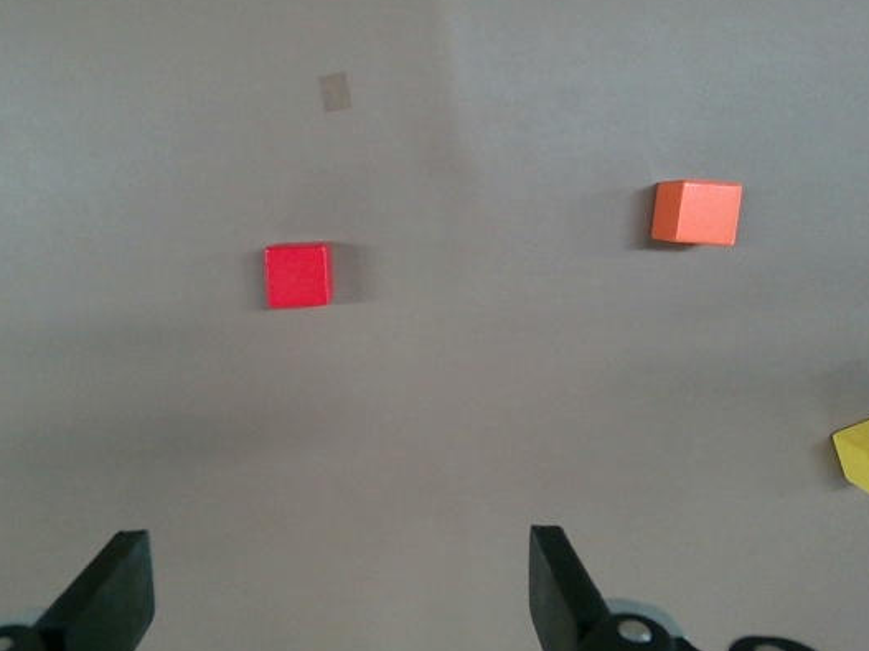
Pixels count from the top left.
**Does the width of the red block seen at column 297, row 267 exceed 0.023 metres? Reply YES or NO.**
YES.

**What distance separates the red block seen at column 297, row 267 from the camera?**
~0.508 metres.

